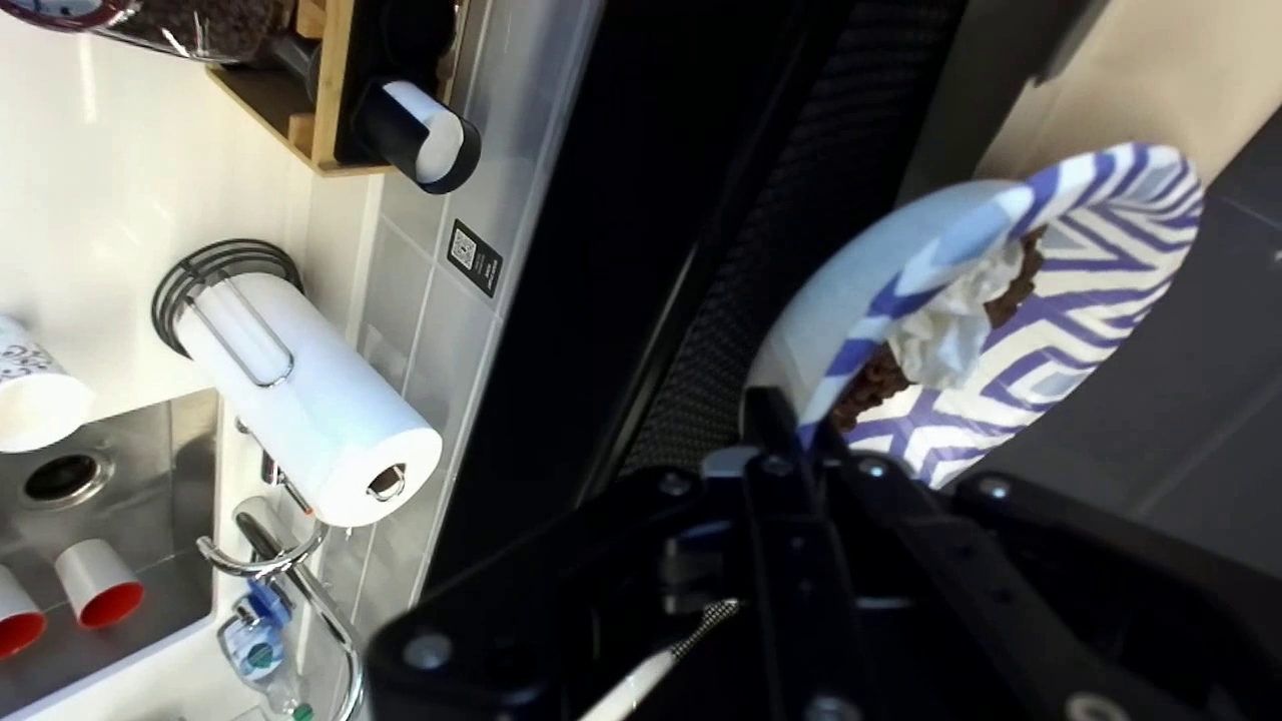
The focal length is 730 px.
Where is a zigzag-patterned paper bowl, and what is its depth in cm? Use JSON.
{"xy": [954, 422], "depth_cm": 23.8}
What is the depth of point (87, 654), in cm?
117.2
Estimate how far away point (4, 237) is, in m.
0.666
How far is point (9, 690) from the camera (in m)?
1.099
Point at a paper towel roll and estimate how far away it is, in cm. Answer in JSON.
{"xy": [332, 422], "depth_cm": 71.9}
